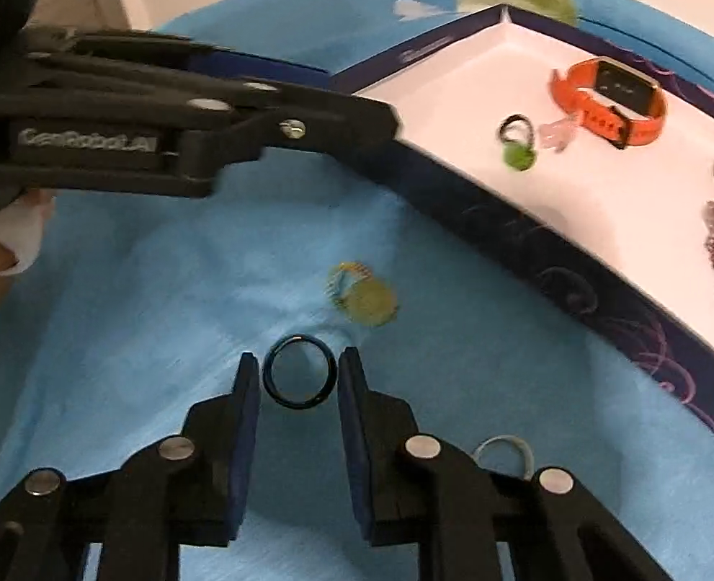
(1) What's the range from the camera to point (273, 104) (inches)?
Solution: 4.0 in
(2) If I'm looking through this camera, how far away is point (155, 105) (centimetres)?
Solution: 6.9 cm
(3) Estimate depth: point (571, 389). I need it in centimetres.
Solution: 13.1 cm
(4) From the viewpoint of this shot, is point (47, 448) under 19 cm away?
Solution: yes
